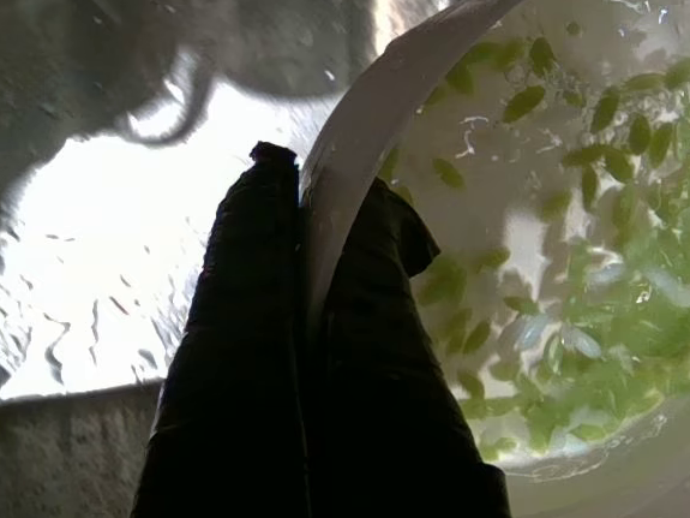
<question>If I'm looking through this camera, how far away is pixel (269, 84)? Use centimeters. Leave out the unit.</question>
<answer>39.0</answer>
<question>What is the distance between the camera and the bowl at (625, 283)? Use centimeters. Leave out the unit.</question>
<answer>18.4</answer>
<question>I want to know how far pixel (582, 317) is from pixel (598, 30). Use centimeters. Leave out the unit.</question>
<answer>6.2</answer>
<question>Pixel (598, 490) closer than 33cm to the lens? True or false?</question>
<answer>True.</answer>
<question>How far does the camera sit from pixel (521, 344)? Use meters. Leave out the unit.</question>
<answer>0.181</answer>
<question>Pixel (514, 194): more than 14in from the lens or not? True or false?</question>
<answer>False.</answer>
